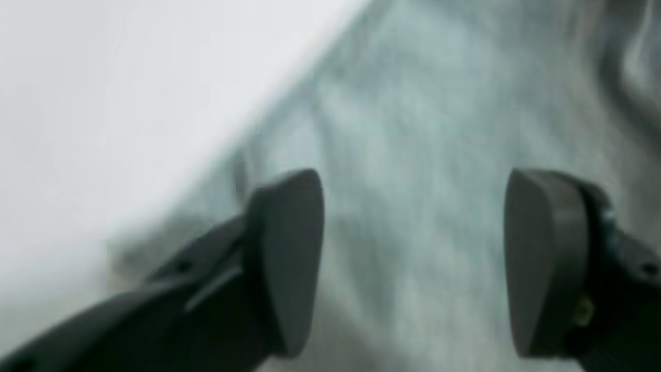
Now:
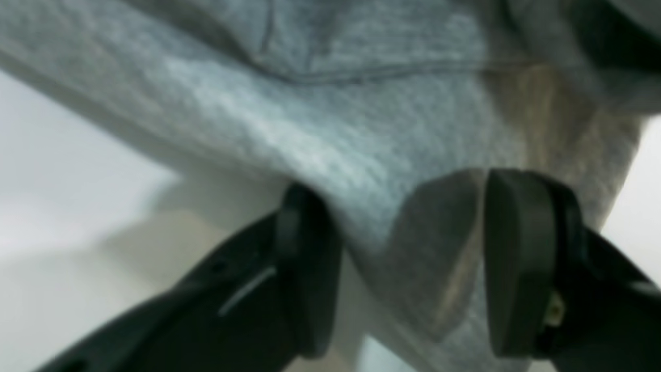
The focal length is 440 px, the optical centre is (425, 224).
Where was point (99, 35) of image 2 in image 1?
[341, 148]
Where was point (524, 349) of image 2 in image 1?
on the gripper
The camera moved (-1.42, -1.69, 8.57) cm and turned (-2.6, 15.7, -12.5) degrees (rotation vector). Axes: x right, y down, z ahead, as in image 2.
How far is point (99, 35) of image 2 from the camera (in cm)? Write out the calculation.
In image 1: (341, 148)
Lens distortion: small
Without the rotation = (341, 148) rotated by (2.6, -15.7, 12.5) degrees = (229, 87)
Parallax in x = 229 − 99 = 130 px
Pixels from centre = 229 − 425 = -196 px
Depth = (focal length × move right − pixels from centre × move ahead) ÷ parallax = (440 × (-1.42) − (-196) × 8.57) ÷ 130 = (-624.8 − (-1679.72)) ÷ 130 = 1054.92 ÷ 130 = 8.1 cm
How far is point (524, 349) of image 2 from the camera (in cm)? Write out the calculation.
In image 1: it moves with the camera, so can't triangulate
Estimated depth ≈ 8.7 cm
